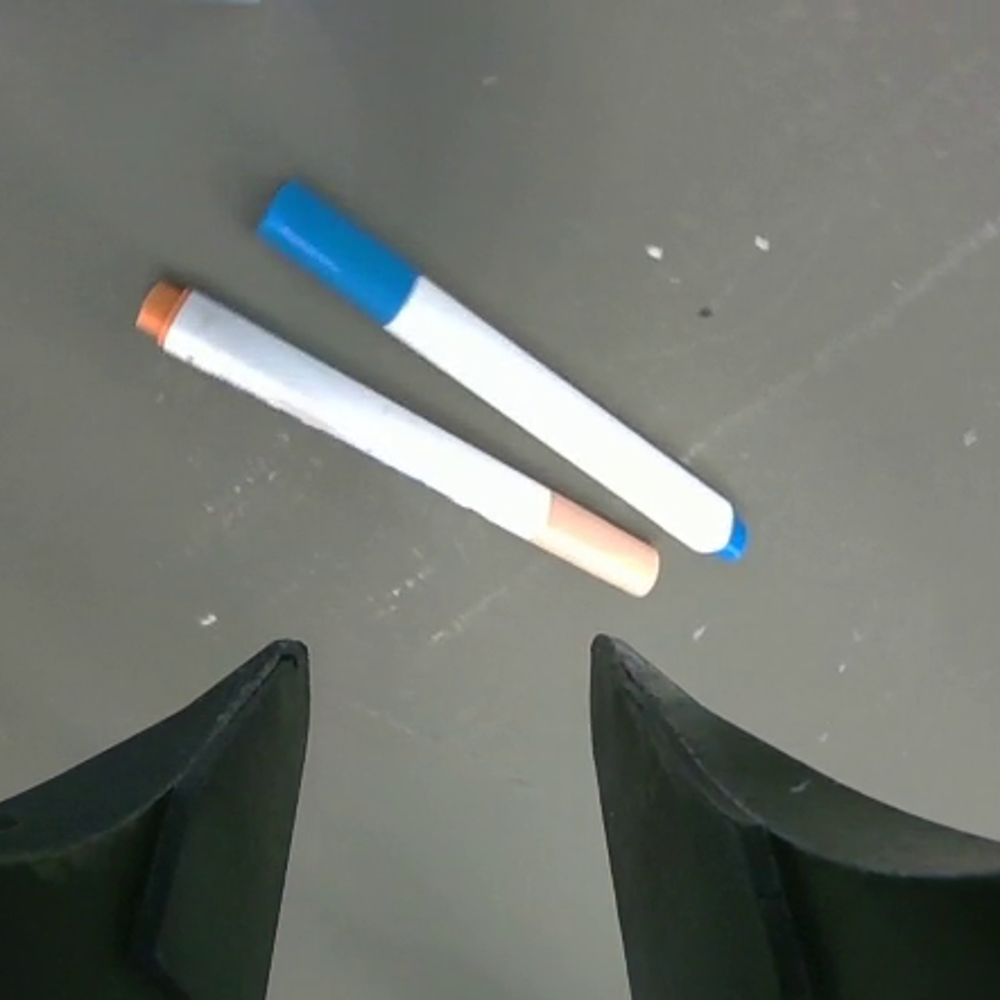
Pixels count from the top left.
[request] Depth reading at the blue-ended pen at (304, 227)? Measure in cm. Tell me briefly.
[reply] 16.4 cm or so.
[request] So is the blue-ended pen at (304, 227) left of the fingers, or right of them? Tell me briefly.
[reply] That's left.
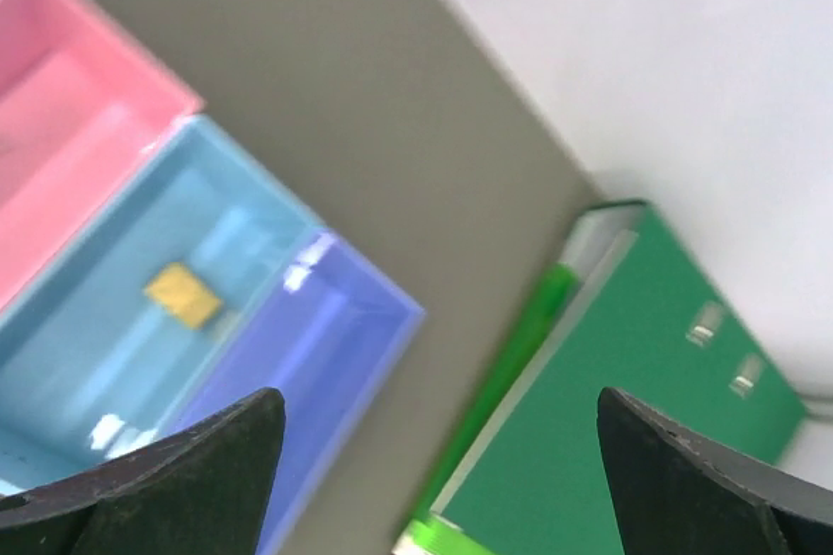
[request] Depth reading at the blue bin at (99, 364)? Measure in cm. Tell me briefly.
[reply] 28.3 cm or so.
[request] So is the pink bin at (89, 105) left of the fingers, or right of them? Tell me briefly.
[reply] That's left.
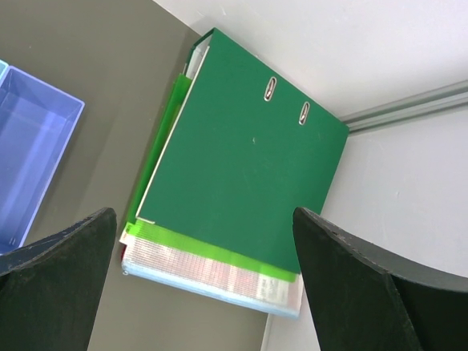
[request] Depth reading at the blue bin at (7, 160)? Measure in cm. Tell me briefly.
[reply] 34.1 cm or so.
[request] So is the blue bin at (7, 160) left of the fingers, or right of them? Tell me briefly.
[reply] That's left.
